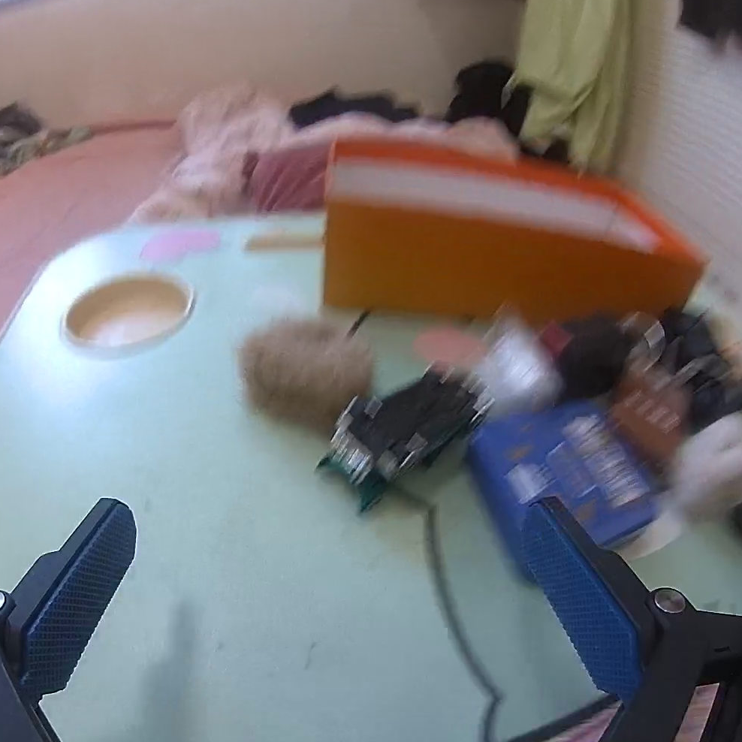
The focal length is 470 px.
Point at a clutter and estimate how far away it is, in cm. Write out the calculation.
Location: (304, 372)
Edges: (239, 349), (370, 391)
Size in pixels = sqrt((370 - 239)^2 + (391 - 349)^2) = 138 px
True size ≈ 5.7 cm
Distance from the camera = focal length * true size / size in pixels = 470 * 5.7 / 138 = 19.4 cm
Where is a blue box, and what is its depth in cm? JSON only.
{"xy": [567, 453], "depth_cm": 16.1}
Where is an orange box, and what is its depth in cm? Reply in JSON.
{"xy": [429, 230], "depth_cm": 22.8}
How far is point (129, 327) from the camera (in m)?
0.255
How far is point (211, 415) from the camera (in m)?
0.207
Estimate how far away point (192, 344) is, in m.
0.244
